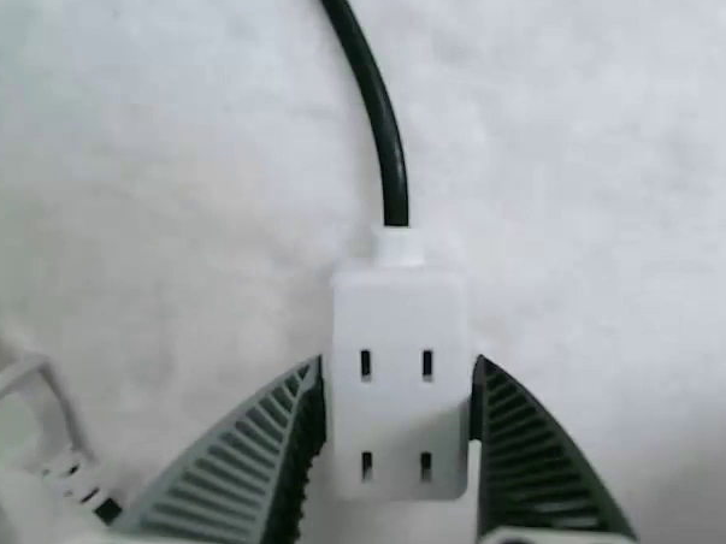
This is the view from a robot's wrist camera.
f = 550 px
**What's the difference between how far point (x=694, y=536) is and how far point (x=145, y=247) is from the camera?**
Around 2.1 cm

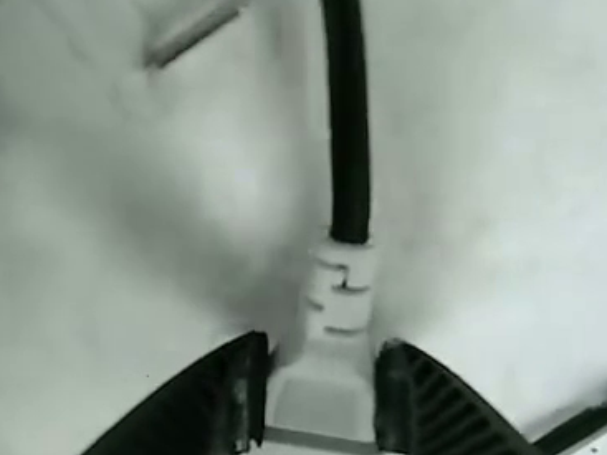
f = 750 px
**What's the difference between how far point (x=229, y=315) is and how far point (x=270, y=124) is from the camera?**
Around 2.1 cm

